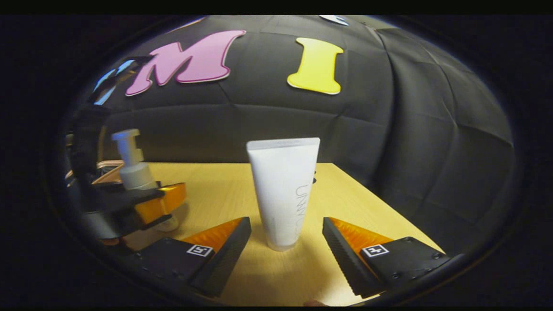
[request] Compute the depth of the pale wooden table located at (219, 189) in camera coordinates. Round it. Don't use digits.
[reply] twelve inches
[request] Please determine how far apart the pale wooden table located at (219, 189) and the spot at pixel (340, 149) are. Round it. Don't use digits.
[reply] seventeen inches
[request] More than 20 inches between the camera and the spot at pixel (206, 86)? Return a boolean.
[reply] false
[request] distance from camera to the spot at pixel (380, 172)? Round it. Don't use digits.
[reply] twenty-one inches
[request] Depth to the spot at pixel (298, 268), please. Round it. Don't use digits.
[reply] five inches
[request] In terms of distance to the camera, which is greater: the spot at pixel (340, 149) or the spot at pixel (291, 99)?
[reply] the spot at pixel (340, 149)
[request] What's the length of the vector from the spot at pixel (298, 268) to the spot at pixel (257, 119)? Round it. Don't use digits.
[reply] fifteen inches
